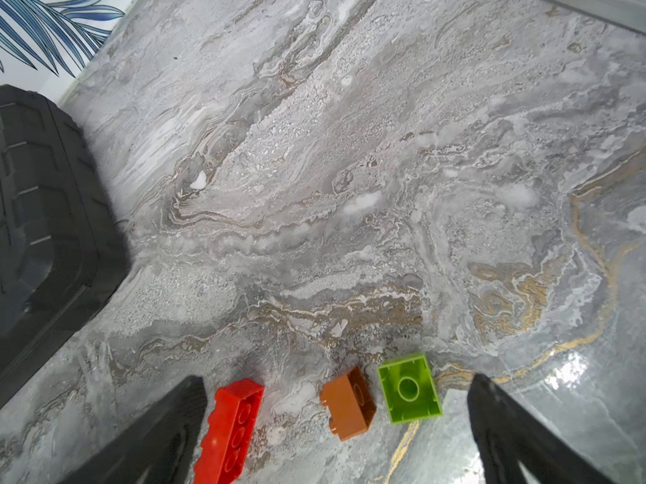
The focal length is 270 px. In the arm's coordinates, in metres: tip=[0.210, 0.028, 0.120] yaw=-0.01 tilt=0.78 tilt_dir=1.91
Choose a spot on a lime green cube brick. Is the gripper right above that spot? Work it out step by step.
Lime green cube brick: pixel (405, 374)
Going straight down, the gripper lands at: (390, 351)
Offset right in the picture ~ 0.012 m
Offset up in the picture ~ -0.010 m
Picture right, in the arm's axes = (cos(yaw), sin(yaw)) = (cos(-0.01), sin(-0.01)) = (1.000, -0.010)
Picture up, in the arm's axes = (-sin(yaw), cos(yaw)) = (0.010, 1.000)
Move = offset right * picture right + offset up * picture up = 0.012 * (1.000, -0.010) + (-0.010) * (0.010, 1.000) = (0.012, -0.010) m
Target = tip + move = (0.210, 0.028) + (0.012, -0.010) = (0.222, 0.018) m
Distance to move = sqrt(0.012**2 + (-0.010)**2) = 0.016 m
Lined up (within 0.02 m)? 0.016 < 0.02, so yes
